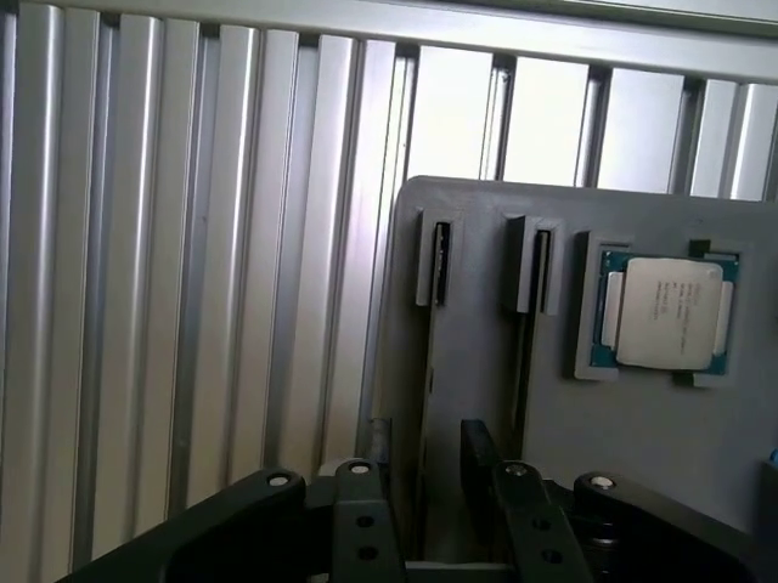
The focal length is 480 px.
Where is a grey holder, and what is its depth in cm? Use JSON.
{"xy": [474, 316], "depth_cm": 19.3}
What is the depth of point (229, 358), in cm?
20.3
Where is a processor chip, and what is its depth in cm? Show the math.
Position in the image: (669, 310)
Edges: (664, 368), (676, 259)
Size in pixels = √((676 − 664)² + (368 − 259)²) = 110 px
Actual size ≈ 4.2 cm
Depth = focal length × actual size / size in pixels = 480 × 4.2 / 110 = 18.3 cm
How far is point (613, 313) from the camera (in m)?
0.181
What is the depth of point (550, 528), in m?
0.083
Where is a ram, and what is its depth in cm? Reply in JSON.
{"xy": [426, 366], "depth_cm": 19.1}
